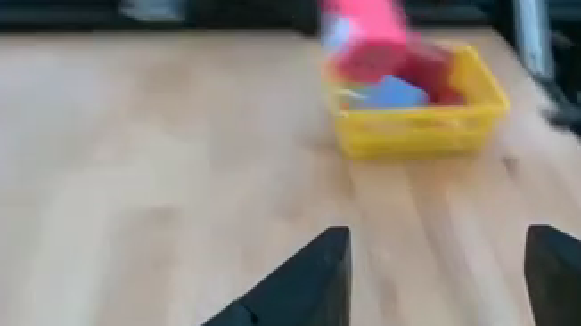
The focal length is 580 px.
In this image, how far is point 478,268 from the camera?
410mm

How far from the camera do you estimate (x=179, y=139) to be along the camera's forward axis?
524 millimetres

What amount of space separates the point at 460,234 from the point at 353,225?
8.3 centimetres

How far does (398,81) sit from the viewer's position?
0.500 m

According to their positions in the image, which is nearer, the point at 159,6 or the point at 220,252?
the point at 220,252

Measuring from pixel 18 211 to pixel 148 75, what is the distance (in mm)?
197

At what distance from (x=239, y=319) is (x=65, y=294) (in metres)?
0.363

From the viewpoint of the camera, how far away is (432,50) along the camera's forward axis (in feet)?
1.689

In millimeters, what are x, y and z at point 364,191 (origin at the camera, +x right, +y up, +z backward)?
(62, -23, -473)

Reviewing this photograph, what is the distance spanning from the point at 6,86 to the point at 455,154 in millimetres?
424

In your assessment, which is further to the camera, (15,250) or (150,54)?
(150,54)

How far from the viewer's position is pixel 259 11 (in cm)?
67.5

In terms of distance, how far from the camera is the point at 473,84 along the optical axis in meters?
0.534

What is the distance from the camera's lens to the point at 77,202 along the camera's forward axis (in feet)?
1.532

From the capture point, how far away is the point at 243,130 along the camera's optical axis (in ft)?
1.751

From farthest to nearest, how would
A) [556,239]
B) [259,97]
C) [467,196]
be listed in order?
[259,97], [467,196], [556,239]

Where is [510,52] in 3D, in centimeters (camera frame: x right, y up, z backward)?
(26.1, 13.1, -65.1)

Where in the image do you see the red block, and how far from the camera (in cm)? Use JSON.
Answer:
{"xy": [364, 22], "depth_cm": 27.5}
